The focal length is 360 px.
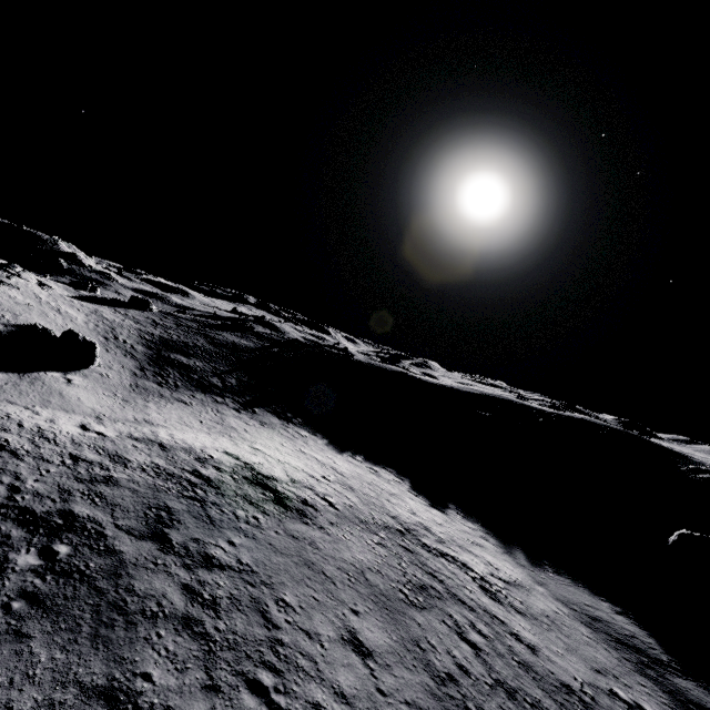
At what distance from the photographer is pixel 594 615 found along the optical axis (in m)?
18.8

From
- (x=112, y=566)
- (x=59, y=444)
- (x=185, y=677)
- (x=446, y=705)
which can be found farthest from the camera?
(x=59, y=444)

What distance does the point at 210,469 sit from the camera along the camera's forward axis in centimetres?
1991

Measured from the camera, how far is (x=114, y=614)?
33.5 ft

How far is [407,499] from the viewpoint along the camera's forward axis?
25.3 m

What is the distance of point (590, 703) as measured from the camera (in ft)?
42.7

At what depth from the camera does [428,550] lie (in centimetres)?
1916

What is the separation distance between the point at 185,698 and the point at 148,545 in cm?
561

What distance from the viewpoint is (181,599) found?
1130 cm

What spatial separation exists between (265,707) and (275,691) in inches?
18.4

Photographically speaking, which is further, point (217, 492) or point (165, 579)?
point (217, 492)

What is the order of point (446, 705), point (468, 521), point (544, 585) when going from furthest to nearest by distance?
point (468, 521)
point (544, 585)
point (446, 705)

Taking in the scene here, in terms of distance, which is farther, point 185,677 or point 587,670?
point 587,670

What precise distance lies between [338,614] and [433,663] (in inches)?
139

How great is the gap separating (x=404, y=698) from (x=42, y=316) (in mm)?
39577

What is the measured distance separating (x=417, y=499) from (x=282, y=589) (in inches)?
592

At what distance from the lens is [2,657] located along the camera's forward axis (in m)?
8.40

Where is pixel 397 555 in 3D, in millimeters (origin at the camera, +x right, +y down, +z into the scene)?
(2121, 9942, 17625)

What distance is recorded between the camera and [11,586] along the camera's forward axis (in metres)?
10.0

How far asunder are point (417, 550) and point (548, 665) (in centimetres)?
668

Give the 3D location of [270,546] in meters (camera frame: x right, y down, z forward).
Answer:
(-3.59, 8.10, 15.03)

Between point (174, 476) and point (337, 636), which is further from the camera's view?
point (174, 476)

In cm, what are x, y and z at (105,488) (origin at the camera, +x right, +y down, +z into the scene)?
(-1081, 580, 1541)
